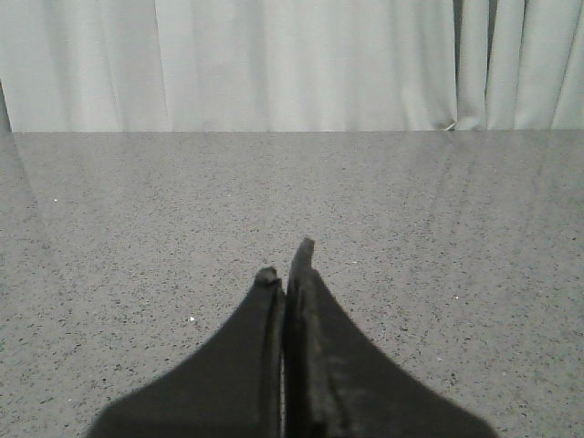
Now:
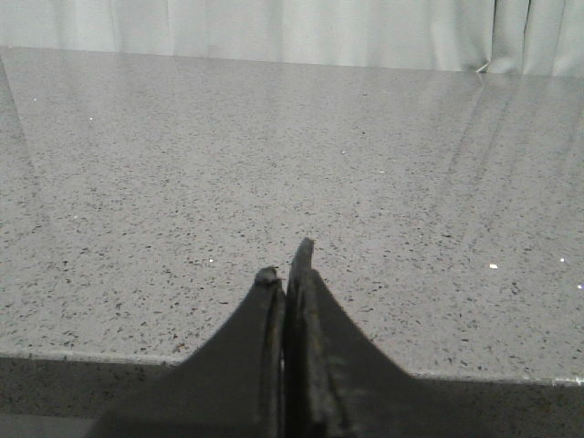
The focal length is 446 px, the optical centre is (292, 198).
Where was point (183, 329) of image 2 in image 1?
hidden
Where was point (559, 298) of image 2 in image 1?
[487, 387]
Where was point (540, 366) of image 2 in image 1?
out of view
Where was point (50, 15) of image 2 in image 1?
[59, 103]
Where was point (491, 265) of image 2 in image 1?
[437, 358]
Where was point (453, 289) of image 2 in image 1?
hidden
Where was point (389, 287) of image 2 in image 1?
hidden
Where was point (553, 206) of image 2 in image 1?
[494, 290]
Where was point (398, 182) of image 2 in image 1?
[368, 273]
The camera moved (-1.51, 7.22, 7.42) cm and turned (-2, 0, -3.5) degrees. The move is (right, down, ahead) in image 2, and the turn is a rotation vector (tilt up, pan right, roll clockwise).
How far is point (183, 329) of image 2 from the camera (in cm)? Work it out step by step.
In image 1: hidden, so can't triangulate
Depth by eye: about 20.2 cm
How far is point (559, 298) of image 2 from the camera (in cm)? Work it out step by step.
In image 1: (487, 387)
Lens distortion: small
Corrected for the turn = (487, 387) rotated by (2, 0, 3.5) degrees = (473, 380)
Parallax in x = 473 - 559 = -86 px
Pixels from centre = 473 - 292 = 181 px
Depth = (focal length * move right - pixels from centre * move ahead) / parallax = (446 * (-1.51) - 181 * 7.42) / (-86) = (-673.46 - 1343.02) / (-86) = -2016.48 / (-86) = 23.4 cm
